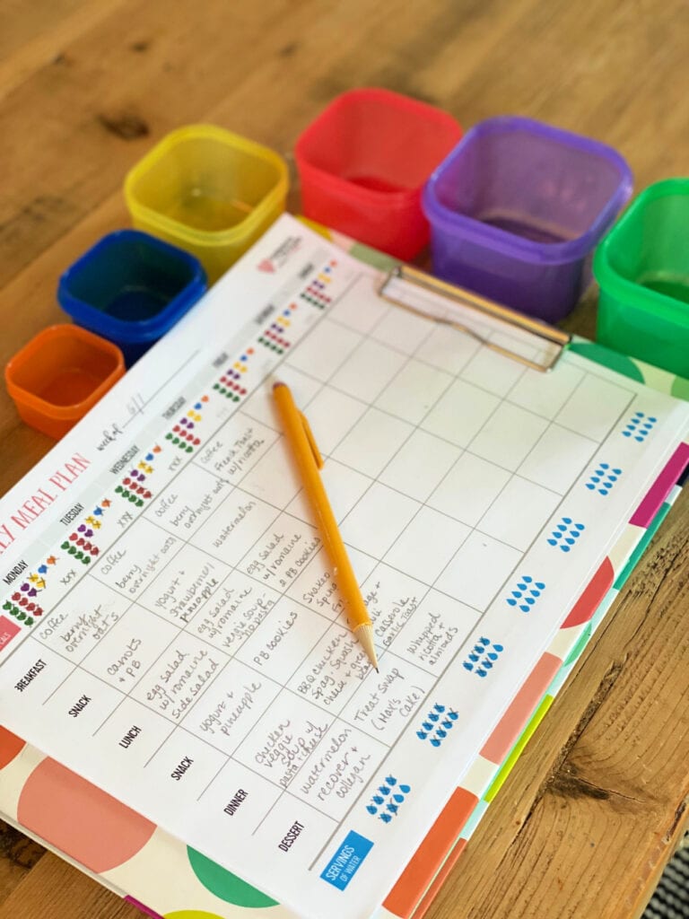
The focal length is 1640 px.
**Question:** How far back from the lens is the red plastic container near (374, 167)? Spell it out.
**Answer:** eight hundred fifty-six millimetres

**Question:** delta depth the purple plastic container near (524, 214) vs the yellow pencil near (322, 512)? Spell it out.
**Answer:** one hundred twenty millimetres

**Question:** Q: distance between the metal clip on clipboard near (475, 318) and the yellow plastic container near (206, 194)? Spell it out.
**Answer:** one hundred sixty-nine millimetres

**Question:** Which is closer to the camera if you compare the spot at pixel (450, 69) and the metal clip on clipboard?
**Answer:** the metal clip on clipboard

